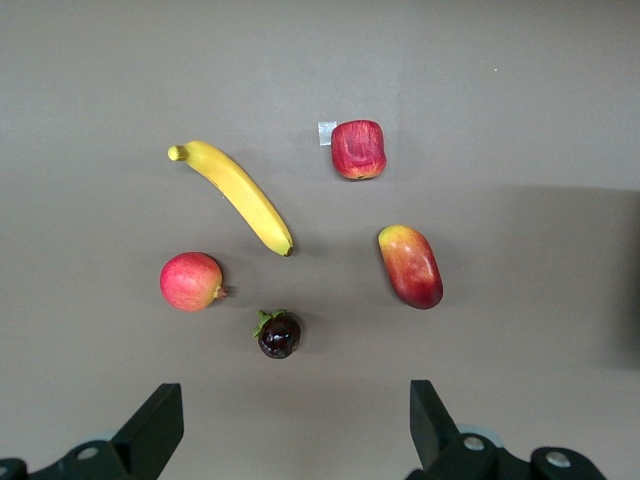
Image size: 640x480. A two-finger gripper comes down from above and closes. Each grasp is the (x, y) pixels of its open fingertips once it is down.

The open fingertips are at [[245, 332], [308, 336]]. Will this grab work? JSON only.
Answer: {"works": true}

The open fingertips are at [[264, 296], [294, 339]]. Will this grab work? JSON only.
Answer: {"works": false, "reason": "finger_hits_object"}

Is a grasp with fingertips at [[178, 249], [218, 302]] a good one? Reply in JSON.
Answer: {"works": true}

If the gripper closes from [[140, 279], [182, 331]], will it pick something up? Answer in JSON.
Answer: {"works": false, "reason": "misses"}

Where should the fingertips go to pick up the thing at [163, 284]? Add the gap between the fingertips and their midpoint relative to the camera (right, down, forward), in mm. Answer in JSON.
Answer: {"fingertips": [[170, 254], [214, 305]], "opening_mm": 90, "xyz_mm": [-174, 48, 517]}

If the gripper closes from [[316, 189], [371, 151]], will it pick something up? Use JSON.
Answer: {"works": false, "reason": "finger_hits_object"}

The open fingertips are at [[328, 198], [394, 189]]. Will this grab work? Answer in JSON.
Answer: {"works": false, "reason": "misses"}

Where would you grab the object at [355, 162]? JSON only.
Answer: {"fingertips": [[324, 152], [392, 148]]}

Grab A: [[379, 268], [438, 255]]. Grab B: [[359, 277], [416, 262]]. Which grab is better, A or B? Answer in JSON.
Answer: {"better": "A", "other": "finger_hits_object"}

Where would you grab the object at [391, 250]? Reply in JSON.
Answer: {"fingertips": [[380, 276], [440, 256]]}

